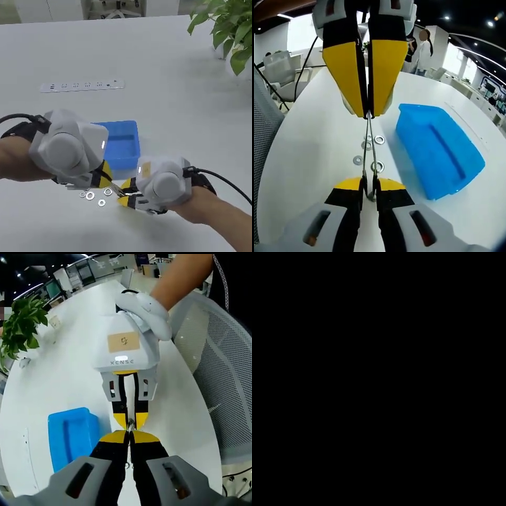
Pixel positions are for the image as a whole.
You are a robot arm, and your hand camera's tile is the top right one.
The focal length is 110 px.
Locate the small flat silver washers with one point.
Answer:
(377,166)

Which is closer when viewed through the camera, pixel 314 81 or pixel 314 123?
pixel 314 123

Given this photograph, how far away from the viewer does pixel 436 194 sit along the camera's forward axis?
10.6 centimetres

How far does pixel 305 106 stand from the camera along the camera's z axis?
228mm

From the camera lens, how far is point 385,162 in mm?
160

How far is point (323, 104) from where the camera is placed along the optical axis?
0.814 ft

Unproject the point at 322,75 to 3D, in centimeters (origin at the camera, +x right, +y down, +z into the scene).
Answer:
(-26.6, -23.8, 43.1)

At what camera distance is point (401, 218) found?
46mm

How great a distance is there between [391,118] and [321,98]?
0.195 meters

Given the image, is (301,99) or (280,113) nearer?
(280,113)

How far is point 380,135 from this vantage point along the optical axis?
20.3cm

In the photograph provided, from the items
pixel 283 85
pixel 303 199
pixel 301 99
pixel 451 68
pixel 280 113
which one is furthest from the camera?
pixel 451 68

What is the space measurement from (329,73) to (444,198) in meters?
0.628

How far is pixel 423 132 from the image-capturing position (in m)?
0.230

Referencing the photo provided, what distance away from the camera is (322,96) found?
0.276m

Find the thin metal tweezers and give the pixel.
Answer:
(373,151)

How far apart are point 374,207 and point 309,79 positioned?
61.84 inches

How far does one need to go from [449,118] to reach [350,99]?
8.83 inches

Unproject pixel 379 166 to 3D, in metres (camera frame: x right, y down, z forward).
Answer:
(-0.001, 0.058, 0.152)
